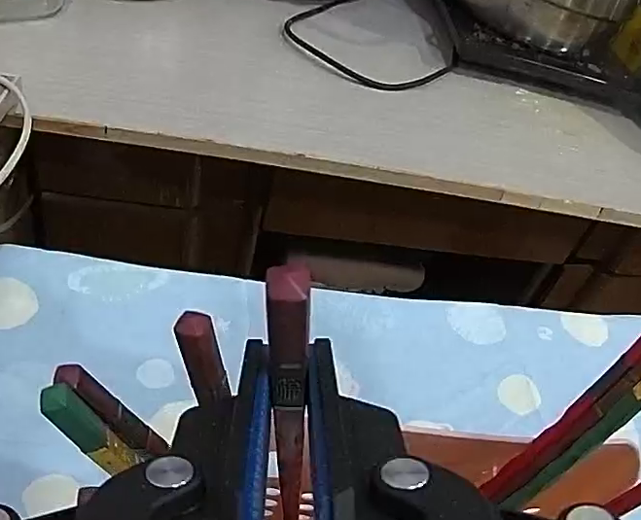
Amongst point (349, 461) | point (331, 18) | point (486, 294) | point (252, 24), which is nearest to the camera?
point (349, 461)

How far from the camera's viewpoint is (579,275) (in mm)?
829

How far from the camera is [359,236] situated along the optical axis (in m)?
0.72

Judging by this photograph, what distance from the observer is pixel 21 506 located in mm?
286

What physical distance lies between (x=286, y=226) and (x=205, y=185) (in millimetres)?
107

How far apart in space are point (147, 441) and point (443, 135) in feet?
1.60

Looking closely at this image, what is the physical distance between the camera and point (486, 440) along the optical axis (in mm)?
221

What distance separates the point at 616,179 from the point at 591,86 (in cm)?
16.3

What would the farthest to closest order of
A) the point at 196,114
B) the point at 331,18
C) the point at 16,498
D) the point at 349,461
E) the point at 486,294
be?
the point at 486,294 > the point at 331,18 > the point at 196,114 > the point at 16,498 > the point at 349,461

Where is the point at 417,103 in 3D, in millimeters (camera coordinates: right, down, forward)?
(102, -161, 601)

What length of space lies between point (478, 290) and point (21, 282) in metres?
0.72

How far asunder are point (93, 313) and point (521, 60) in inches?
21.85

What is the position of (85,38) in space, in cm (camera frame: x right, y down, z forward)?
(-24.5, -22.8, 55.7)

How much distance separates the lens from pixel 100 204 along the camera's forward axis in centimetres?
68.0

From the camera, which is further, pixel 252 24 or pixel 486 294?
pixel 486 294

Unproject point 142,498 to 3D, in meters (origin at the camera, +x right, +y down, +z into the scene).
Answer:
(-0.023, 0.032, 0.071)

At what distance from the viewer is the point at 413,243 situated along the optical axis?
73.6cm

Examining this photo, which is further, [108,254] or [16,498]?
[108,254]

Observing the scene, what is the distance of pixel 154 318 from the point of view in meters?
0.40

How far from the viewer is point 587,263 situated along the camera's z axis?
0.81 m

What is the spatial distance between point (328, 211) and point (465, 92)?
0.21 meters

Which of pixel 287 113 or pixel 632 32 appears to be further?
pixel 632 32

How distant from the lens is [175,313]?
15.94 inches
